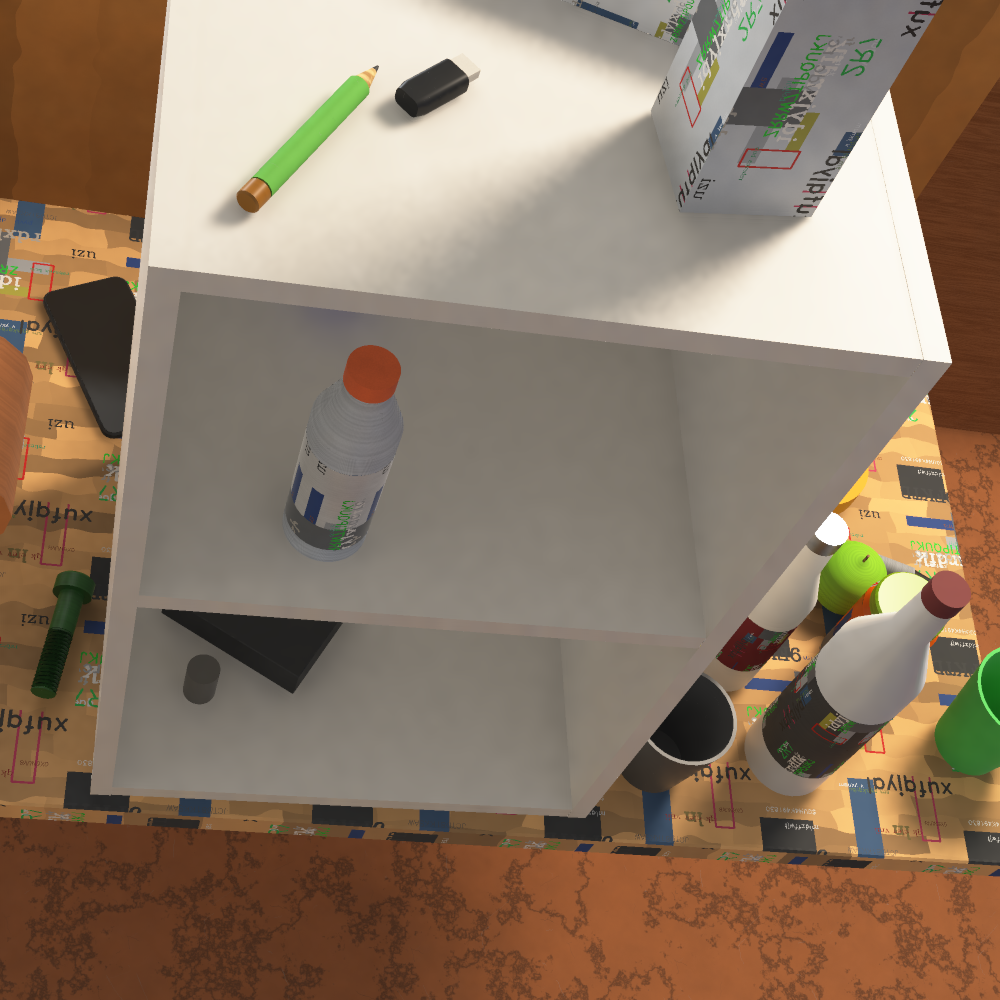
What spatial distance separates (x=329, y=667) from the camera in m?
1.334

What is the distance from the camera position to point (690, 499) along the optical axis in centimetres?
112.0

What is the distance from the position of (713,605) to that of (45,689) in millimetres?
526

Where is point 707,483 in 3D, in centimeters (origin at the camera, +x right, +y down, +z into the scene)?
(13.7, -1.1, 109.1)

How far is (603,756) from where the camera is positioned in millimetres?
1255

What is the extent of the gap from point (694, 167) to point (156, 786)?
680 mm

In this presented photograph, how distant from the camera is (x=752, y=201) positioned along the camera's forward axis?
827 mm

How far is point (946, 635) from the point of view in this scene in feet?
4.992

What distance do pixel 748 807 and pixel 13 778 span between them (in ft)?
1.936

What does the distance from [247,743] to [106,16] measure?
69.9 centimetres

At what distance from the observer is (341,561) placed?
1031 mm

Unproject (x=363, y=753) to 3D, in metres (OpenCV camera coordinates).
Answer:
(-0.107, 0.200, 1.302)

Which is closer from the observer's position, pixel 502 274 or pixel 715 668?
pixel 502 274

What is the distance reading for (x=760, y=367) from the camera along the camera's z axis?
1019 millimetres

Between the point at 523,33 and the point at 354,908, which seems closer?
the point at 523,33

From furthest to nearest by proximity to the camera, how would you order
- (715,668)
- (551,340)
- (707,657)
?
(715,668) > (551,340) > (707,657)

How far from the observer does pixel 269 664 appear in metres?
1.295
